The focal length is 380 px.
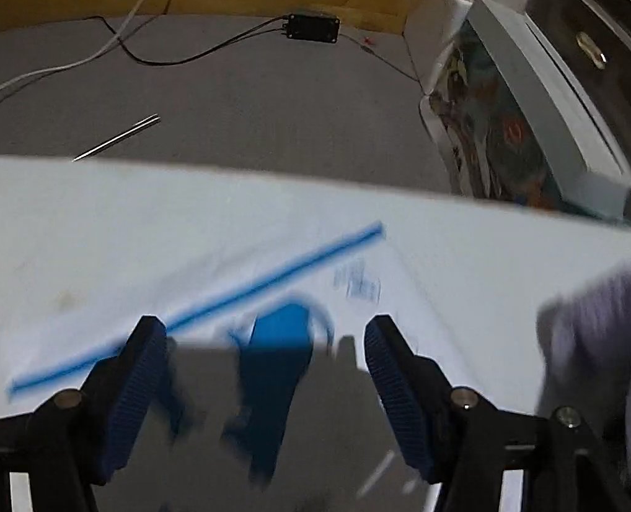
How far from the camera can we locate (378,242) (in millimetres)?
179

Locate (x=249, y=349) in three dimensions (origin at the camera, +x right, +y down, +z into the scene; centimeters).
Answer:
(-2.6, 3.8, 14.8)

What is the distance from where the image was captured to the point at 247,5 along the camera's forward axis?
22.87 inches

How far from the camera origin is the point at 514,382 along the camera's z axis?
0.154m

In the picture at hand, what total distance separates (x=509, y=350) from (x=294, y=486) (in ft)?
0.372

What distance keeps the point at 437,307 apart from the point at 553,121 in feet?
0.836

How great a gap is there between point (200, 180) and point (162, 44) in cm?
50.6

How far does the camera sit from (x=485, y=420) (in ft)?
0.227

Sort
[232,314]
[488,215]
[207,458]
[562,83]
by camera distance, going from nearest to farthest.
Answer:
1. [207,458]
2. [232,314]
3. [488,215]
4. [562,83]

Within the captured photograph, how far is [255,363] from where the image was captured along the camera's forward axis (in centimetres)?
14.6

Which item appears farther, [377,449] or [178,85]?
[178,85]

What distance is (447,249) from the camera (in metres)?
0.182

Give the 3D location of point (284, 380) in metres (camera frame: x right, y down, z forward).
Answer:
(-0.011, 0.049, 0.145)

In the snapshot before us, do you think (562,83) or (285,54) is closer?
(562,83)

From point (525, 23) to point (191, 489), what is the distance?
0.582 metres

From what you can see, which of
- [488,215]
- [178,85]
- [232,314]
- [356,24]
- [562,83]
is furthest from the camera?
[356,24]

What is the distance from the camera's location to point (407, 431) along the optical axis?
0.256 ft

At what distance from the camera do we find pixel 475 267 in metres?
0.180

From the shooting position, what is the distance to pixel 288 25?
55.9 cm

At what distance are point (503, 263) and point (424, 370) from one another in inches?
4.90

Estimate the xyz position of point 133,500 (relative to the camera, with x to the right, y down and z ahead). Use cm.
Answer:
(-6.7, 9.9, 11.5)

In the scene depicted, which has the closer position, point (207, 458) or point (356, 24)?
point (207, 458)

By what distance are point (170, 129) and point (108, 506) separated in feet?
1.434
